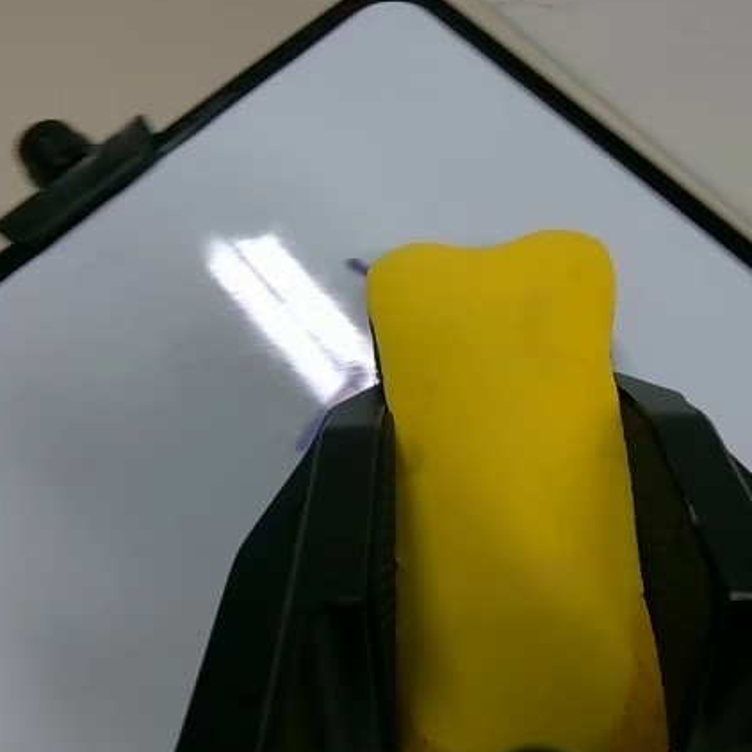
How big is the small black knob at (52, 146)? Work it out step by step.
Real size ≈ 1.1 cm
Edges: (25, 165), (75, 130)
Size in the image = sqrt((75 - 25)^2 + (165 - 130)^2) = 61 px
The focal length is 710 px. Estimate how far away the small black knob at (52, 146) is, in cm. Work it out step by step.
Depth = focal length * real size / size in the image = 710 * 1.1 / 61 = 12.8 cm
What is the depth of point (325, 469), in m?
0.07
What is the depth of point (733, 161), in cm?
14.1
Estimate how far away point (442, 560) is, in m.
0.08
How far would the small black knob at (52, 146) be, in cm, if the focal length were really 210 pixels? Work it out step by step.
Depth = focal length * real size / size in the image = 210 * 1.1 / 61 = 3.8 cm
